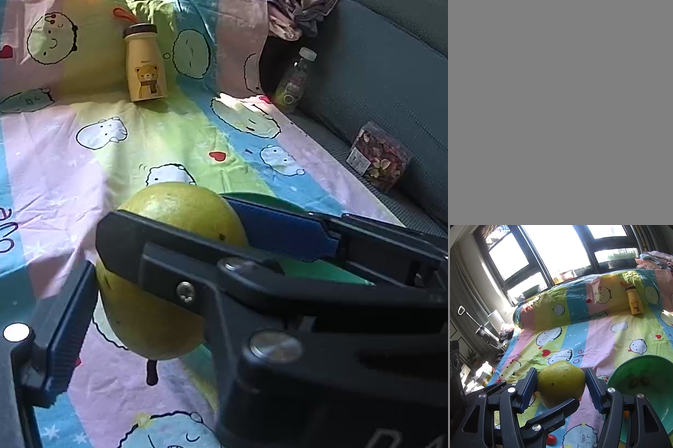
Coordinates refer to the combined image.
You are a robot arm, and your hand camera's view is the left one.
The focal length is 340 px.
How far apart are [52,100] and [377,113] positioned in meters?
0.679

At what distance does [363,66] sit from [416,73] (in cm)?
13.7

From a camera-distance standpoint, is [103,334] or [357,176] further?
[357,176]

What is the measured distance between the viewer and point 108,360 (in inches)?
9.71

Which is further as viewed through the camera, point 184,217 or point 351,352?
point 184,217

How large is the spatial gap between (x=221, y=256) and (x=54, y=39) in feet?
1.817

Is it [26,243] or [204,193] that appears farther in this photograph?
[26,243]

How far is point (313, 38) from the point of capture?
74.2cm

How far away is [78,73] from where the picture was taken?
0.499 metres

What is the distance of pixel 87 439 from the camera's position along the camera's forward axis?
209 mm

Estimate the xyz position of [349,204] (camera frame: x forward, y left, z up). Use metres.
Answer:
(0.565, -0.224, 0.030)

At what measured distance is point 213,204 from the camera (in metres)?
0.113

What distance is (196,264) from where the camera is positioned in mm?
76

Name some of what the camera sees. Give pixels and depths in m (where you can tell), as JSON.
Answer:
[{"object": "grey sofa", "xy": [366, 83], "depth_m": 0.687}, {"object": "bowl", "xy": [317, 270]}, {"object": "yellow bear bottle", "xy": [143, 67], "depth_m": 0.511}, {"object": "cartoon-print bedsheet", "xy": [45, 165], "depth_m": 0.373}, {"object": "large yellow-green pomelo-like fruit", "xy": [176, 209], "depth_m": 0.106}, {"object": "snack box", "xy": [377, 157], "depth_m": 0.631}]

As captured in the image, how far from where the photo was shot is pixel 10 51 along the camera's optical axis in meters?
0.405

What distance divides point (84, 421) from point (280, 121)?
2.216 feet

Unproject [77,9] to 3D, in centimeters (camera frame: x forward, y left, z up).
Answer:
(45.0, 24.6, 37.0)

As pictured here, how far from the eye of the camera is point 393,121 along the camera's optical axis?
65.7 cm
